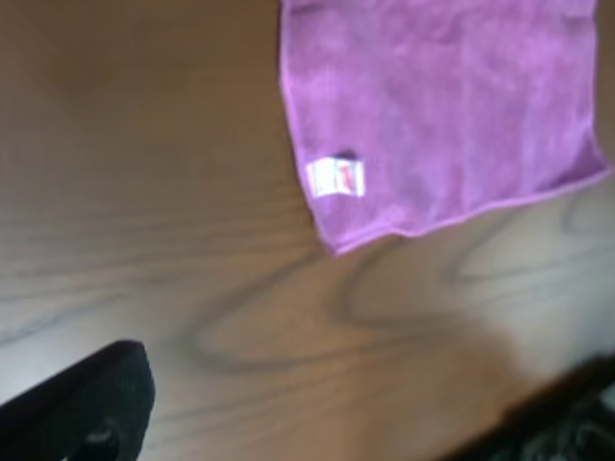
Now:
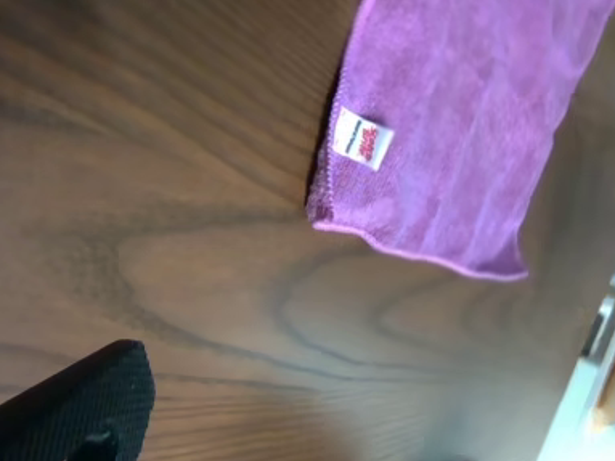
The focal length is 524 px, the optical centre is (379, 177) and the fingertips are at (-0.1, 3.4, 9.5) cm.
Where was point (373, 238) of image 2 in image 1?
[403, 230]
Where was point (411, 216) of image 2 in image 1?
[440, 190]
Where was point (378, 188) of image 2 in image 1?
[376, 203]
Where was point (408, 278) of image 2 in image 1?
[471, 232]
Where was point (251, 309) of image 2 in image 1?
[320, 326]
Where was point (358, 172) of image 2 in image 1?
[353, 200]
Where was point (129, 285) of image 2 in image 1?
[216, 355]
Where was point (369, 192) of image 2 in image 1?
[370, 209]
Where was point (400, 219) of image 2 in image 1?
[428, 199]
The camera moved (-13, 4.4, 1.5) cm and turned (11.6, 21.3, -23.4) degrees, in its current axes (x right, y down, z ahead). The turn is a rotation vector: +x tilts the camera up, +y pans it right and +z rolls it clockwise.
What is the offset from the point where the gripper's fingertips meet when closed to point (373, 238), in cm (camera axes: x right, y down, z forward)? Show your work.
Match in image 1: (403, 230)
Lens distortion: small
Without the rotation = (403, 230) rotated by (-11.6, -21.3, 23.4) degrees = (154, 309)
Parallax in x = 154 − 373 = -219 px
Pixels from centre = 154 − 379 = -225 px
Depth = (focal length × move right − pixels from centre × move ahead) / parallax = (524 × (-13) − (-225) × 1.5) / (-219) = (-6812 − (-337.5)) / (-219) = -6474.5 / (-219) = 29.6 cm
Right of the camera = (x − centre x) × depth / focal length = (373 − 379) × 29.6 / 524 = -0.3 cm
Down from the camera = (y − centre y) × depth / focal length = (238 − 177) × 29.6 / 524 = 3.4 cm
Offset = (right, down, depth) − fingertips = (-0.3, 3.4, 29.6) − (-0.1, 3.4, 9.5) = (-0.2, 0.0, 20.1) cm
Is that point where the fingertips would close? no
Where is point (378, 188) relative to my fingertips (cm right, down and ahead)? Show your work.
Match in image 1: (376, 203)
Lens distortion: small
Without the rotation = (376, 203) rotated by (-11.6, -21.3, 23.4) degrees = (138, 270)
Parallax in x = 138 − 378 = -240 px
Pixels from centre = 138 − 379 = -241 px
Depth = (focal length × move right − pixels from centre × move ahead) / parallax = (524 × (-13) − (-241) × 1.5) / (-240) = (-6812 − (-361.5)) / (-240) = -6450.5 / (-240) = 26.9 cm
Right of the camera = (x − centre x) × depth / focal length = (378 − 379) × 26.9 / 524 = -0.1 cm
Down from the camera = (y − centre y) × depth / focal length = (188 − 177) × 26.9 / 524 = 0.6 cm
Offset = (right, down, depth) − fingertips = (-0.1, 0.6, 26.9) − (-0.1, 3.4, 9.5) = (0.0, -2.8, 17.4) cm
Is that point where the fingertips would close? no
